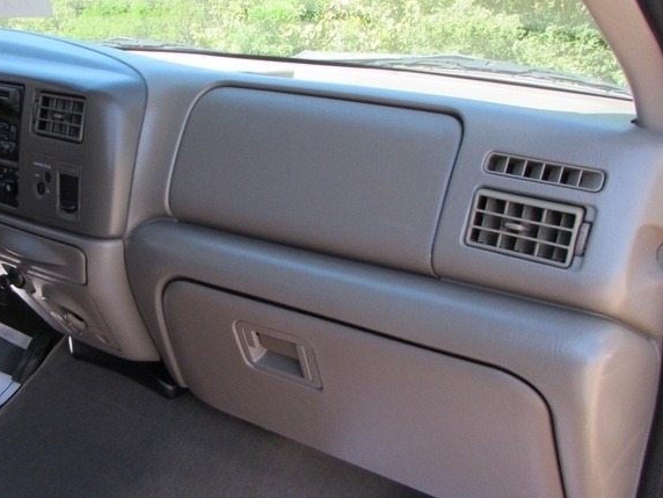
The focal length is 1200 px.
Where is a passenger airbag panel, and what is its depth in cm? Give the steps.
Pixel: (318, 173)
Edges: (177, 153), (445, 189)
Size in the image = √((445 − 177)² + (189 − 153)²) = 270 px
Actual size ≈ 33.0 cm
Distance = focal length × actual size / size in the image = 1200 × 33.0 / 270 = 146.7 cm
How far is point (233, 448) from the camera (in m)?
1.887
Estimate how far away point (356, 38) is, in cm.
170.2
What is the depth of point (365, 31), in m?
1.687
